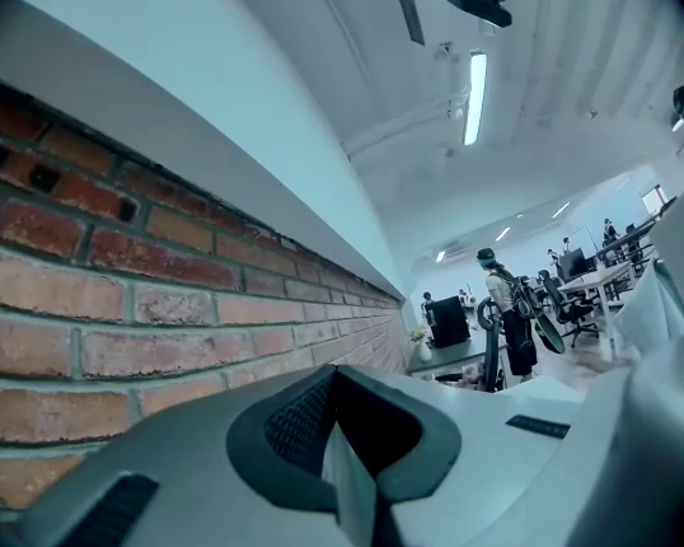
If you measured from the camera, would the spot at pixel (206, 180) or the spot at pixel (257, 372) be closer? the spot at pixel (206, 180)
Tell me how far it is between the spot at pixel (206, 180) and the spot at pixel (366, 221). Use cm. 104.0 cm
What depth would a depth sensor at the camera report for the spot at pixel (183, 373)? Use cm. 17.1 cm
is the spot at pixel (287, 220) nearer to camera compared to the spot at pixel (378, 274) yep
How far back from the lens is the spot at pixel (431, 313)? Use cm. 191.2 cm
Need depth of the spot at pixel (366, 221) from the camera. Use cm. 118.0 cm
